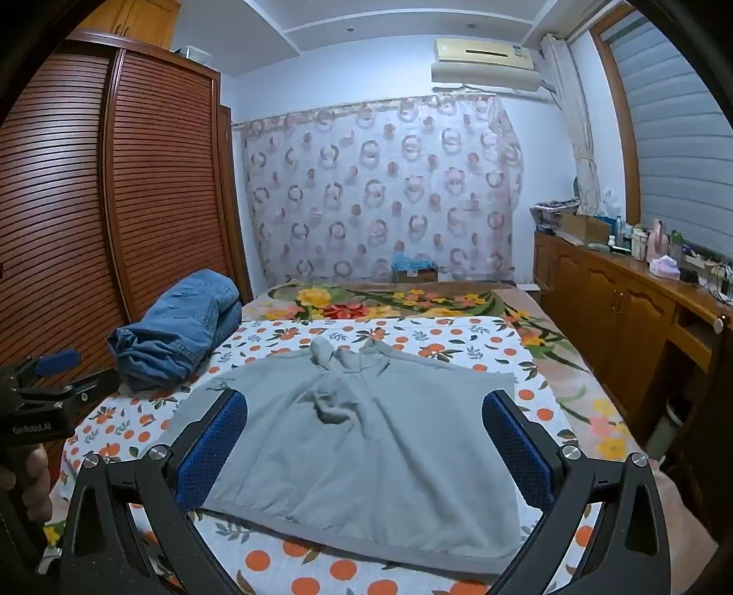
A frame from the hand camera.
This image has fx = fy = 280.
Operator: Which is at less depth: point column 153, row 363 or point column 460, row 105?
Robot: point column 153, row 363
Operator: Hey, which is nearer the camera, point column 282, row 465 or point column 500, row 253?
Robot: point column 282, row 465
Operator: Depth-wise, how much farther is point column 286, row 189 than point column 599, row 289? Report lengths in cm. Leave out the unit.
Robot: 101.5
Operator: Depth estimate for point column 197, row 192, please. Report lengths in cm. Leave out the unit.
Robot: 111.5
